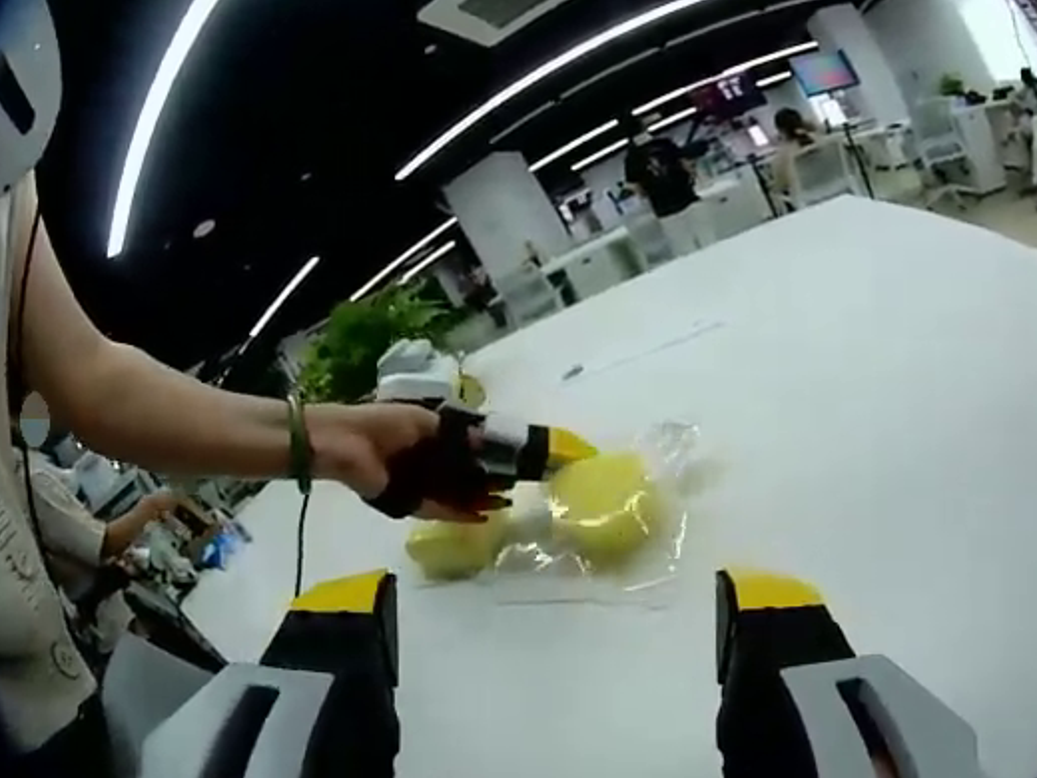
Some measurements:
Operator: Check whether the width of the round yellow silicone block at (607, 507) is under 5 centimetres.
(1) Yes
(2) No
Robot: (2)
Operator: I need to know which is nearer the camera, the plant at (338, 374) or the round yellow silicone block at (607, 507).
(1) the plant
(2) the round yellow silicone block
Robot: (2)
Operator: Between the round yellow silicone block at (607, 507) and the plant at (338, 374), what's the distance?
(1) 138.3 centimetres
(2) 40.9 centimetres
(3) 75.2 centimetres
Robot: (3)
